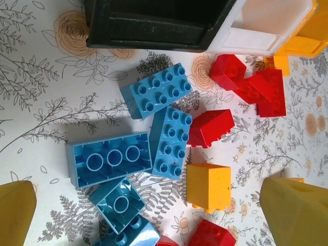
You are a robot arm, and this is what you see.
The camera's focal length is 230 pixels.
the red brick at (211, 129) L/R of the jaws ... right
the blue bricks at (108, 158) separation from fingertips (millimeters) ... 92
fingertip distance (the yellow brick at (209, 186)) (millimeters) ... 140
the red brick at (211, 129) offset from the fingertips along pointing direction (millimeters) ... 120
